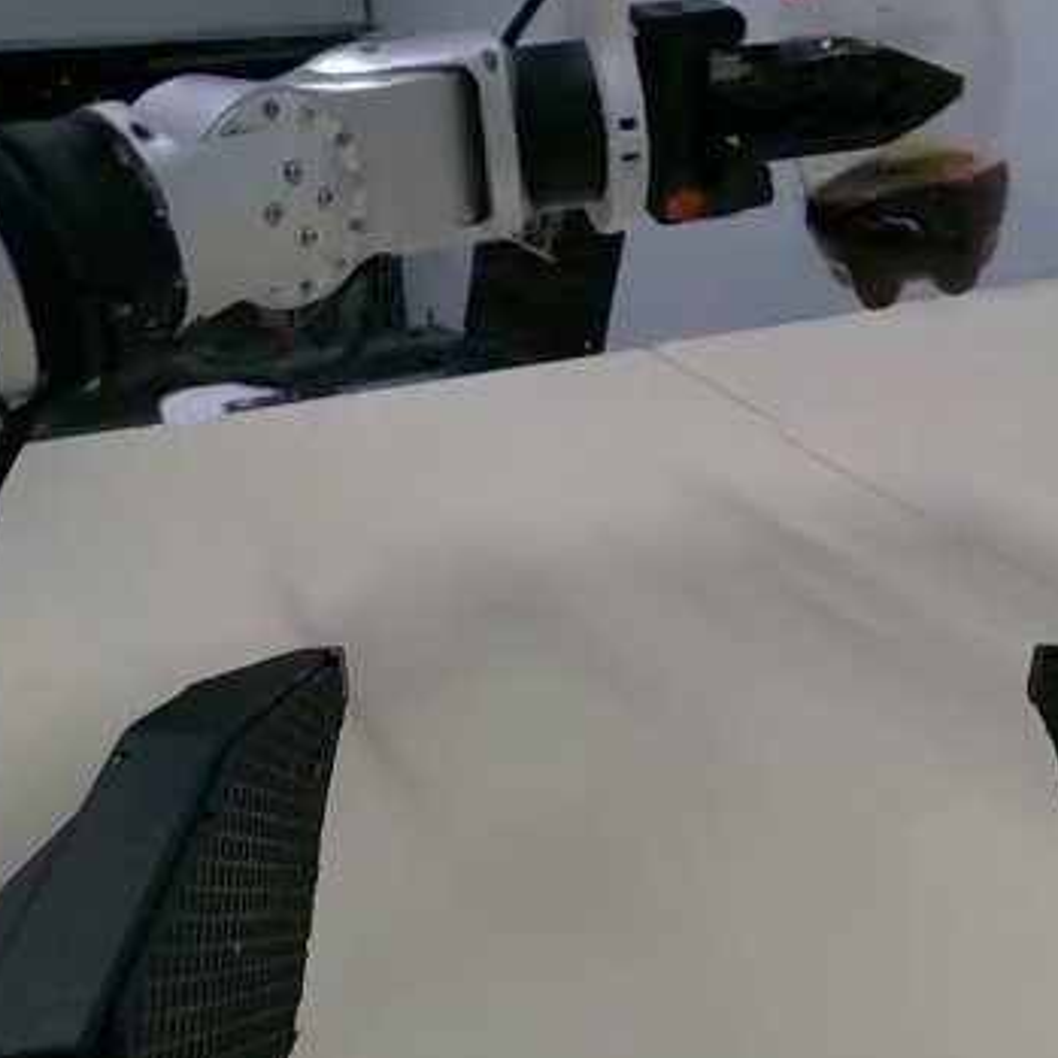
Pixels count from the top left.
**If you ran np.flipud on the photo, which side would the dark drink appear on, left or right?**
right

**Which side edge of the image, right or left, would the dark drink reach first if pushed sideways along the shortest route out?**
right

